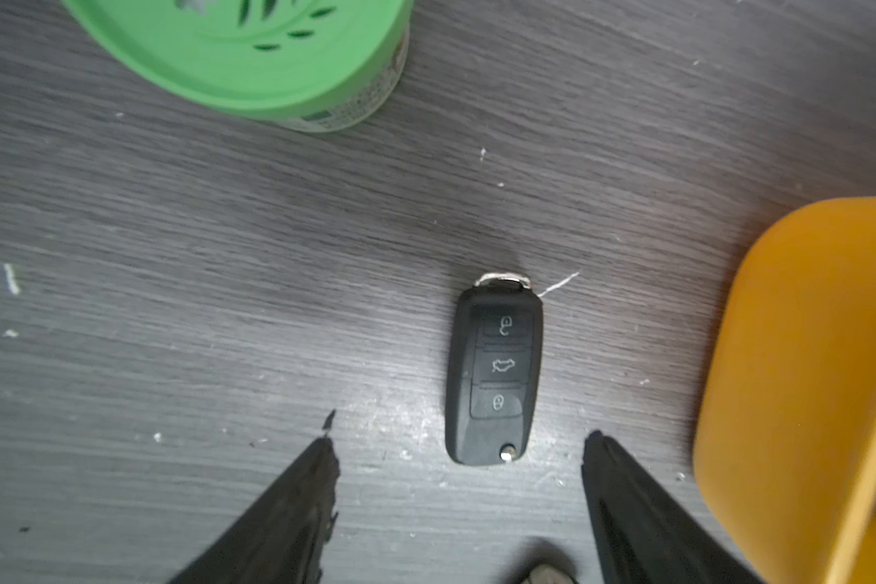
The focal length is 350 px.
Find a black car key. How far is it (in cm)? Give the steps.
Position in the image: (494, 358)
Opposite edges: (486, 465), (502, 273)
Apparent span = √((502 − 486)² + (465 − 273)²) = 193 px
True span ≈ 6.8 cm
Distance from the camera = focal length × true span / apparent span = 350 × 6.8 / 193 = 12.3 cm
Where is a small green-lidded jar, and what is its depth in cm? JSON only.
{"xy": [273, 41], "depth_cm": 6.7}
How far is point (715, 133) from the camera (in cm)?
13.7
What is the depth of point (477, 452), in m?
0.130
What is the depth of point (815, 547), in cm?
10.0
